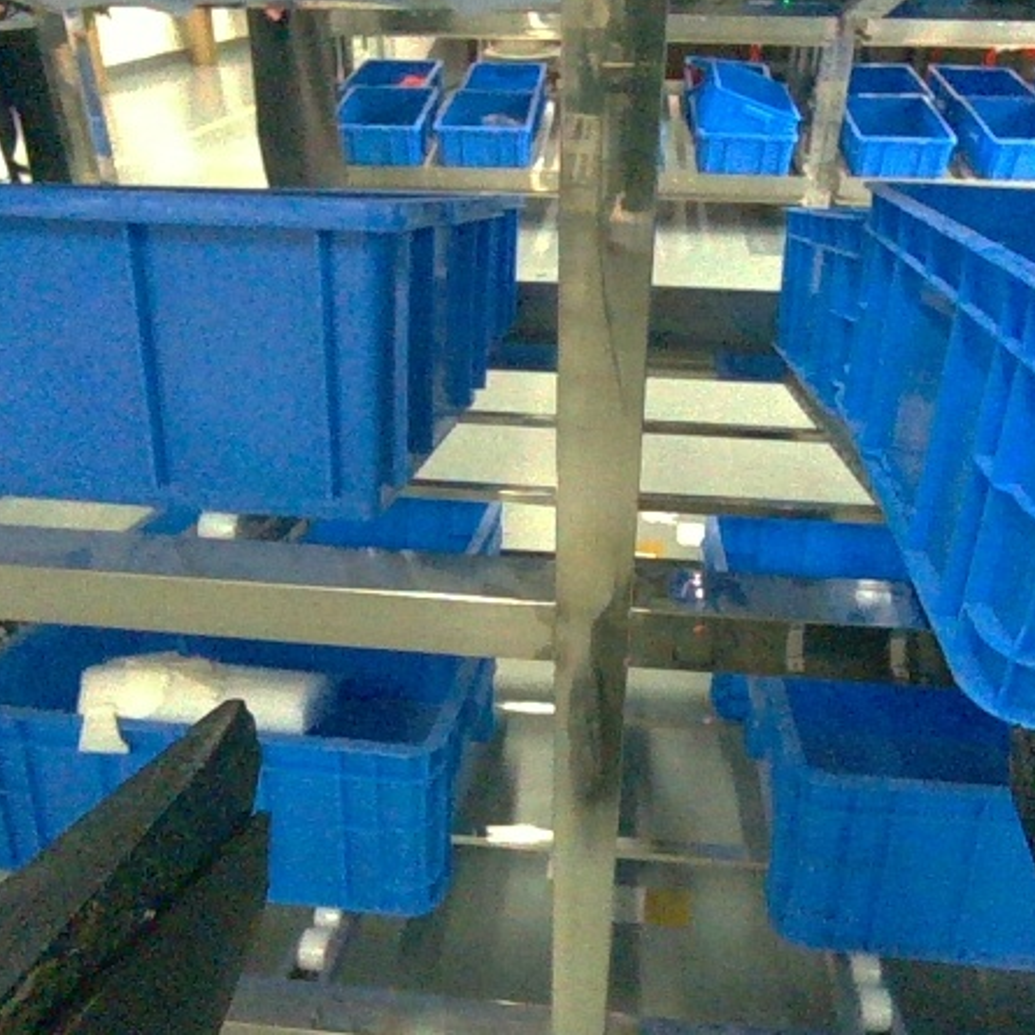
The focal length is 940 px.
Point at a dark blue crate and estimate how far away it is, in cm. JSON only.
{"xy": [63, 373], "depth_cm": 50.6}
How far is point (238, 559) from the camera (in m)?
0.505
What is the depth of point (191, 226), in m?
0.471
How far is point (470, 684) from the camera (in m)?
0.816
